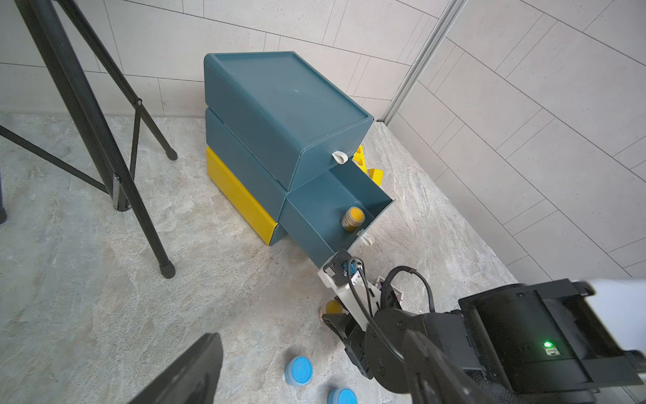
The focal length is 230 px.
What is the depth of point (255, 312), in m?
0.355
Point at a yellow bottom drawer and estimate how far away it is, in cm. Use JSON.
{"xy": [241, 196], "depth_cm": 40.3}
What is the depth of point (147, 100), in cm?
49.2
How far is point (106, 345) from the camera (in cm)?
27.7
